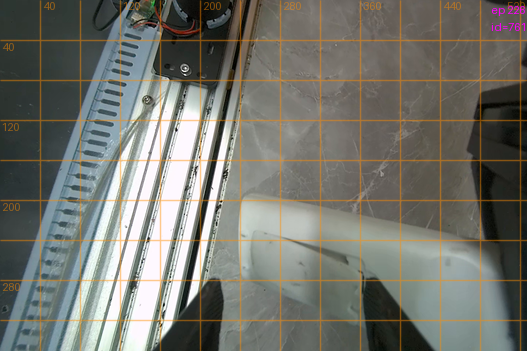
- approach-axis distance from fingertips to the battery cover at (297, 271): 1.9 cm
